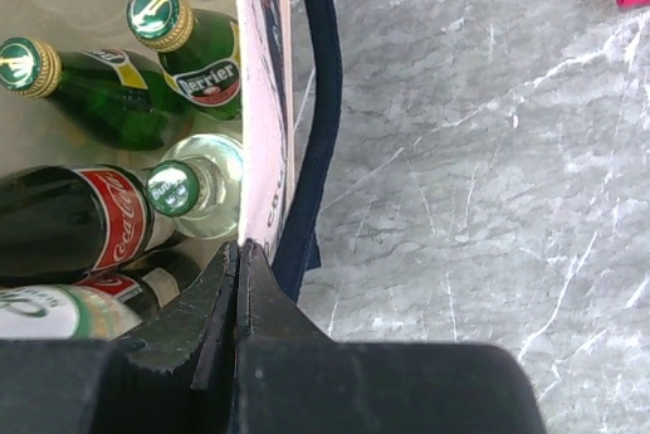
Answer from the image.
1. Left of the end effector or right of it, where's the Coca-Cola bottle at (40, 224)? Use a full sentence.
For alignment with the Coca-Cola bottle at (40, 224), the direction of travel is left.
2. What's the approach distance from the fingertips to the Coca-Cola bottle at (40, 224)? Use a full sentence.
Ignoring sideways offset, the Coca-Cola bottle at (40, 224) is ahead of the fingertips along the tool axis by 4.4 cm.
